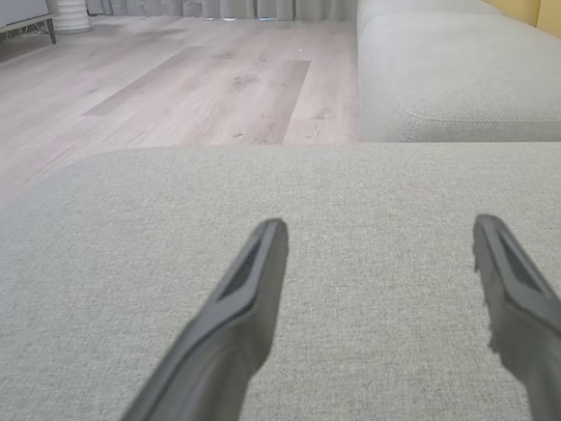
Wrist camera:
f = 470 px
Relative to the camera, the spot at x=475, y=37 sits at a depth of 3.4 feet.
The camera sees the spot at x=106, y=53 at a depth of 8.7 feet.
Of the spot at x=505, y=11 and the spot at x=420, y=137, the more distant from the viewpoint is the spot at x=505, y=11.
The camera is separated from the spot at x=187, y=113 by 5.8 feet.
